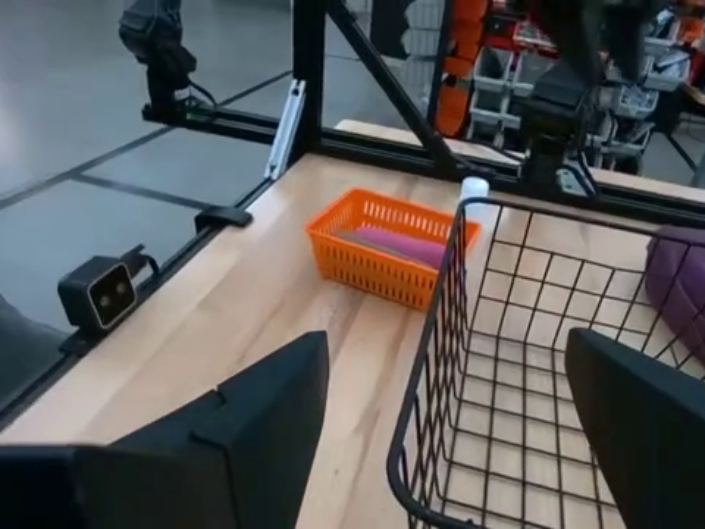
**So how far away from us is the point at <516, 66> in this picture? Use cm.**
224.9 cm

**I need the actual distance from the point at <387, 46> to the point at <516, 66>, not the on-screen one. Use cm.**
86.2 cm

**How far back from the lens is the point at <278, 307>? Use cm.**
44.5 cm

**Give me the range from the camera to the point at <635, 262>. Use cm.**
54.9 cm

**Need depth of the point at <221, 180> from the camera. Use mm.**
2505 mm

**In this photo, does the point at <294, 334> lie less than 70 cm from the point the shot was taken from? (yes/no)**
Yes

